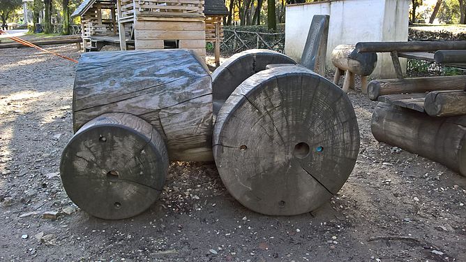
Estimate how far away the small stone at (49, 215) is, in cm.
323.7
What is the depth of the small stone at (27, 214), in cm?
332.6
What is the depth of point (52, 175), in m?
4.113
